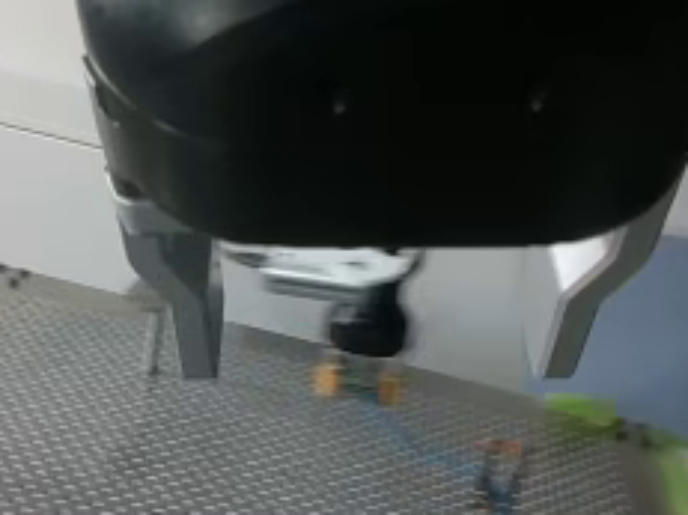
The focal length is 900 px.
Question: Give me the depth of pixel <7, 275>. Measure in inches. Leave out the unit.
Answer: 42.9

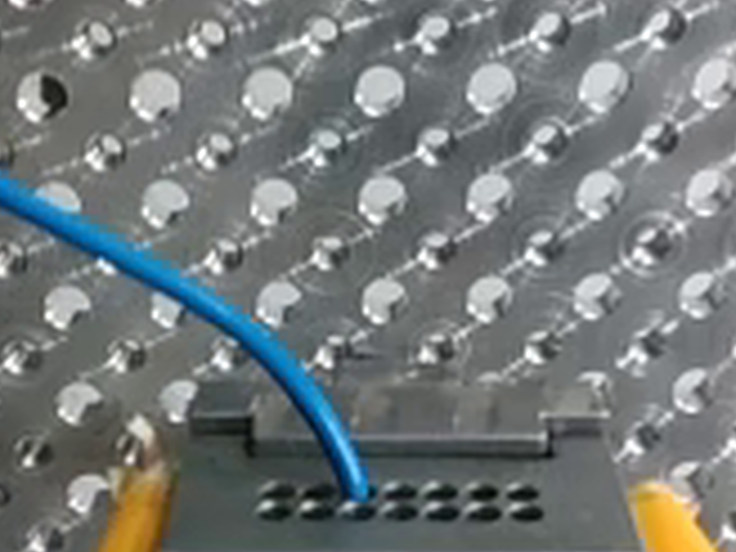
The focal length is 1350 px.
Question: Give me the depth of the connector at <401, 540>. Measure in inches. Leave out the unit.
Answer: 4.5

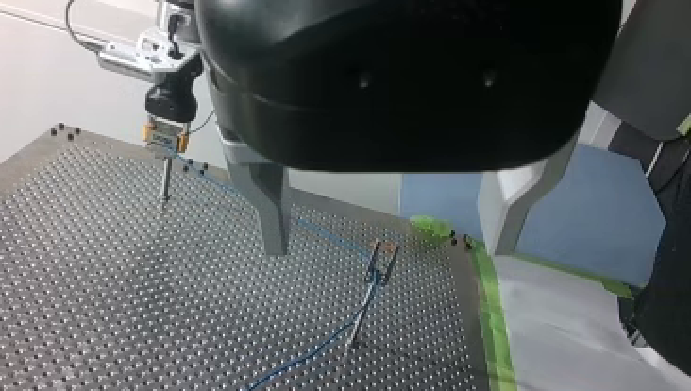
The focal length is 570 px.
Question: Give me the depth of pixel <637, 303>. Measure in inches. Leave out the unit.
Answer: 43.9

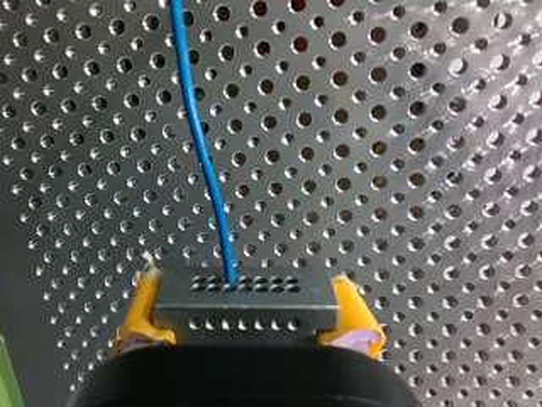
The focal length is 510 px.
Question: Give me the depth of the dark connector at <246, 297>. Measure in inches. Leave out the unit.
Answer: 4.4

